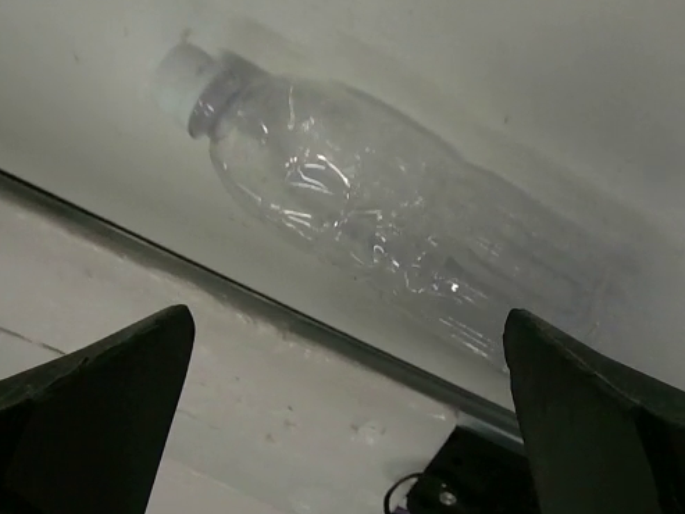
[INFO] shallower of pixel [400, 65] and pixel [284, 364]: Pixel [400, 65].
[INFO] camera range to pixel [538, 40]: 21.2 centimeters.
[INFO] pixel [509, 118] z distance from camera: 22.8 centimeters.
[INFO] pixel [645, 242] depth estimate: 23.9 centimeters.
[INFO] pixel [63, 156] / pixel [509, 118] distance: 22.0 centimeters.
